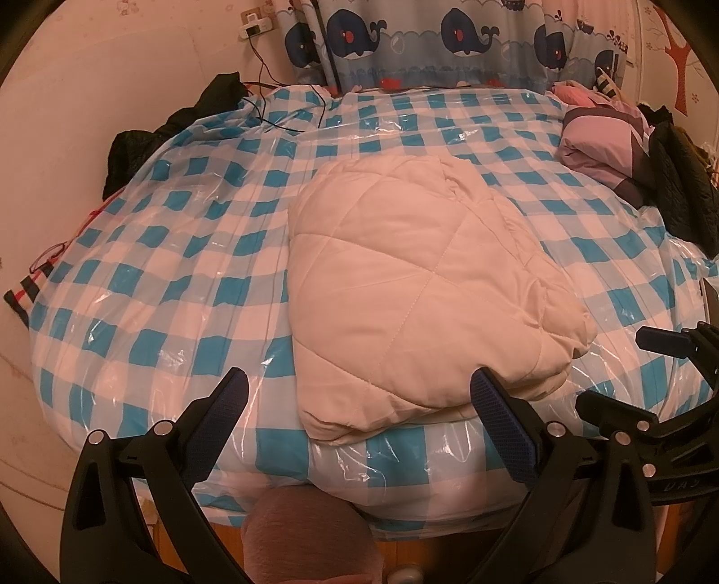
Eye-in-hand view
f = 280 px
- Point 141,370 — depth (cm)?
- Around 28.1 cm.
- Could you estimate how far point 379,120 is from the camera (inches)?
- Close to 26.9 in.
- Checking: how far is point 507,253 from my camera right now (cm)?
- That's 22.3 cm.
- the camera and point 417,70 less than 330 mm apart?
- No
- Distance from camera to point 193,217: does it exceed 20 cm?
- Yes
